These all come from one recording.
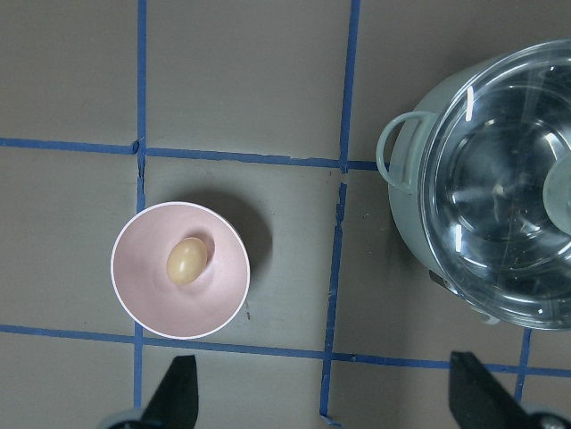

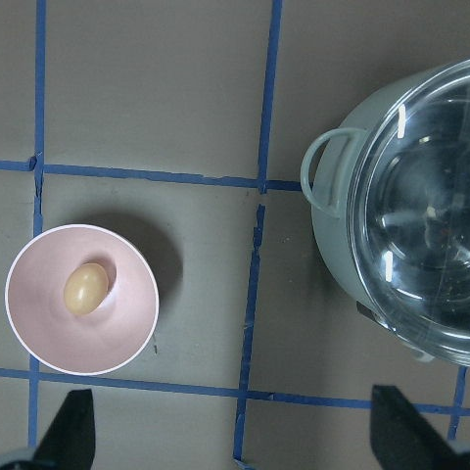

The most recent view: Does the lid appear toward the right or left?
right
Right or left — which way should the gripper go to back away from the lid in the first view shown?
left
